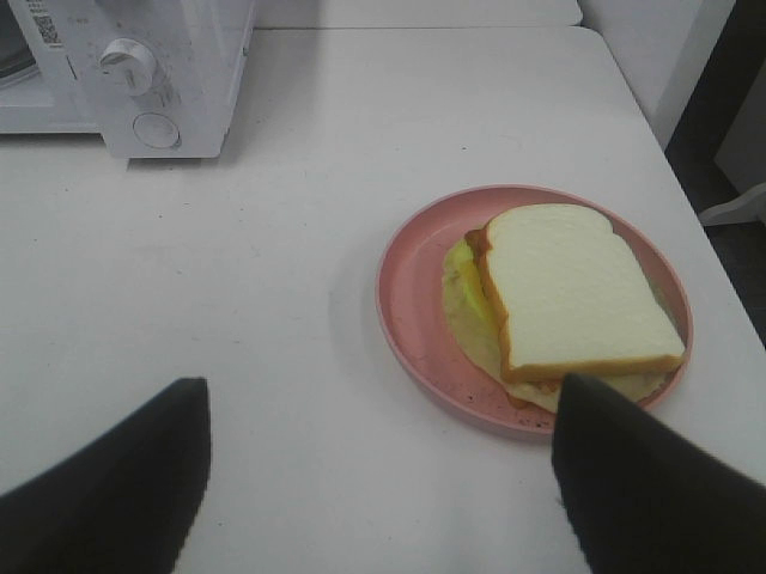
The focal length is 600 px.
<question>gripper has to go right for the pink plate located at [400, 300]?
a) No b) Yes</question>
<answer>b</answer>
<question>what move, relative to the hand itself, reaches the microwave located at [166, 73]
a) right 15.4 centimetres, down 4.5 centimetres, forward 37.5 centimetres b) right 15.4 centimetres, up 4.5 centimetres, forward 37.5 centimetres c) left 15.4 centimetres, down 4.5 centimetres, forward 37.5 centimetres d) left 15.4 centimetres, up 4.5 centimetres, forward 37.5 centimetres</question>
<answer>d</answer>
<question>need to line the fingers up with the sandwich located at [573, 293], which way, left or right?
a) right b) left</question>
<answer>a</answer>
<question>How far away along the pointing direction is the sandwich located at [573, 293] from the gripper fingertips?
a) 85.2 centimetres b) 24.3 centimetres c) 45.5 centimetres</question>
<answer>b</answer>
